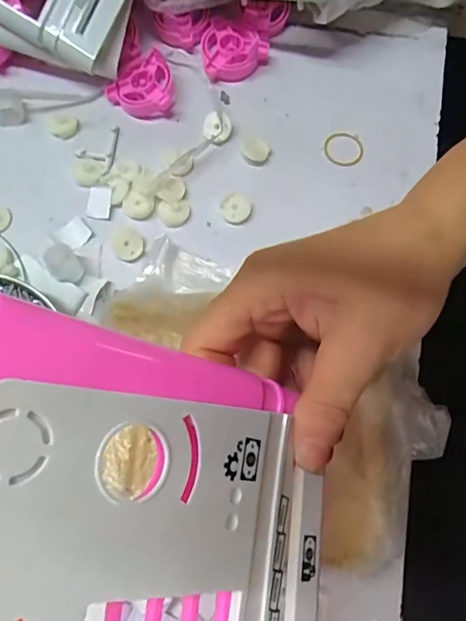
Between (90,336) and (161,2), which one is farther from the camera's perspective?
(161,2)

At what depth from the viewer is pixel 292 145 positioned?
0.369 m

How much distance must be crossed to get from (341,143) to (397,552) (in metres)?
0.296

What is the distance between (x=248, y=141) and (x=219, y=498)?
284 millimetres

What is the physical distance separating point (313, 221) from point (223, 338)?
0.197 meters

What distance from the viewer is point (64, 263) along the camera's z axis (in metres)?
0.327

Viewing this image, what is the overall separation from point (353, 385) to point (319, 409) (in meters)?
0.016

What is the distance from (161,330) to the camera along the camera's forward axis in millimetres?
294

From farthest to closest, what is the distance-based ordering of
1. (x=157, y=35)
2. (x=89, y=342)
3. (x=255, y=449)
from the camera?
(x=157, y=35)
(x=255, y=449)
(x=89, y=342)

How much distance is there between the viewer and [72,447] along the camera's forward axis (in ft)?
0.404

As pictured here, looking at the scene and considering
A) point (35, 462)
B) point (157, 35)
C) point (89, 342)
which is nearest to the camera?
point (35, 462)

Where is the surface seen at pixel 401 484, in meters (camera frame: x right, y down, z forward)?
(0.097, 0.100, 0.264)

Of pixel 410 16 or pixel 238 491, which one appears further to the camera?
pixel 410 16

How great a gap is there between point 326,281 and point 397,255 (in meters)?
0.029

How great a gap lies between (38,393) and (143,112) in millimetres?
310

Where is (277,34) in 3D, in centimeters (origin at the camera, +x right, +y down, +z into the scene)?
(3.8, -23.5, 38.8)

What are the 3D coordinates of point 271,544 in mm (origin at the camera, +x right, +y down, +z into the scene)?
(14, 87, 171)

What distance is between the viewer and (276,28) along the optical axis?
38.3 centimetres

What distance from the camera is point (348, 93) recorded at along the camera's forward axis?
0.379 m

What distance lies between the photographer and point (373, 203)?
13.81 inches

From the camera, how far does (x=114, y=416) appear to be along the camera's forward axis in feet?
0.435

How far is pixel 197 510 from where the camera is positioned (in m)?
0.146

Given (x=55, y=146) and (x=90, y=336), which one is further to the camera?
(x=55, y=146)
